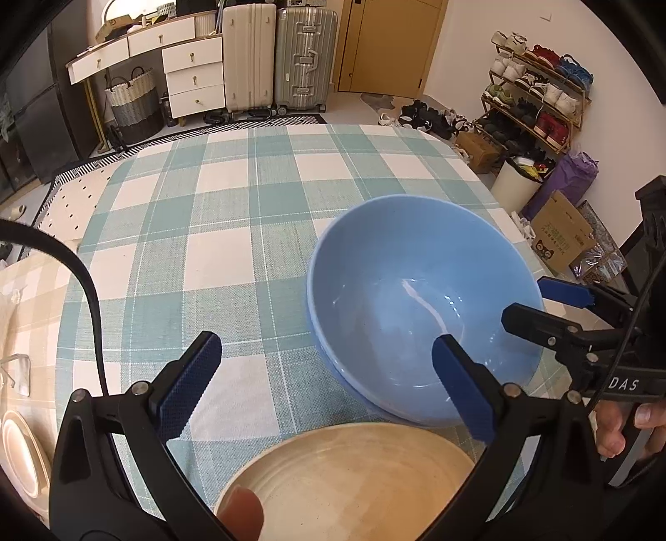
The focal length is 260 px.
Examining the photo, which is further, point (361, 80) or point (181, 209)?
point (361, 80)

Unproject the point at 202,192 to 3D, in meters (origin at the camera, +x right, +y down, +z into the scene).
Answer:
(-0.208, -0.113, 0.382)

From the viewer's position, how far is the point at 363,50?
1.843 metres

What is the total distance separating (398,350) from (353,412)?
83 mm

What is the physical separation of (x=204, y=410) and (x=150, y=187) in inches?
15.38

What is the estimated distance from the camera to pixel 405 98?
7.933ft

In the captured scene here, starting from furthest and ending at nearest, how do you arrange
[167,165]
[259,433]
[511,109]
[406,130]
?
[511,109]
[406,130]
[167,165]
[259,433]

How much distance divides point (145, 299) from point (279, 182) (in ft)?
0.916

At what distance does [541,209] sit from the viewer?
1.122 m

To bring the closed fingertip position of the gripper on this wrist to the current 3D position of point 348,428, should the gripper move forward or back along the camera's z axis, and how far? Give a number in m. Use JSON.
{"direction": "forward", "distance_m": 0.046}

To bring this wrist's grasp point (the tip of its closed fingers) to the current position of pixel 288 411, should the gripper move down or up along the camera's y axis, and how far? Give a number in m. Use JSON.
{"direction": "down", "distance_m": 0.114}

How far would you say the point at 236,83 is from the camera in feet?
4.545

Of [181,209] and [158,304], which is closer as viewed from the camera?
[158,304]

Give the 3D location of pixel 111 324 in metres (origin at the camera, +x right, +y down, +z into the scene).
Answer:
(-0.271, 0.083, 0.228)

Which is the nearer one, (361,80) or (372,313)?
(372,313)

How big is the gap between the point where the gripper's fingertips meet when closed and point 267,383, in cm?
14.5

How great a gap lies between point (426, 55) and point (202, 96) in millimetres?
2308

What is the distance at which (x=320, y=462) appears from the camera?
0.566ft

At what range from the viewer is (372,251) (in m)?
0.271

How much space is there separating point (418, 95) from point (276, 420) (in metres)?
3.241

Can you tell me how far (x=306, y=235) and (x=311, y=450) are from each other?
0.868ft

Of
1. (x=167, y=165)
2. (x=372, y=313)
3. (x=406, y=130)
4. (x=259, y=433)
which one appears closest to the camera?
(x=259, y=433)

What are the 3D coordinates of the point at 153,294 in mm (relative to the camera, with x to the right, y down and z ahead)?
(-215, 44, 263)

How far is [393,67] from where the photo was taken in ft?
6.731

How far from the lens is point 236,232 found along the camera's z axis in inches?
13.30

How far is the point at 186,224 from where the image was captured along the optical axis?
0.334m

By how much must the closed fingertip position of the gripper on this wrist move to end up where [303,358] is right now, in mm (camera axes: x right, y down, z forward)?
(-24, 68, 118)
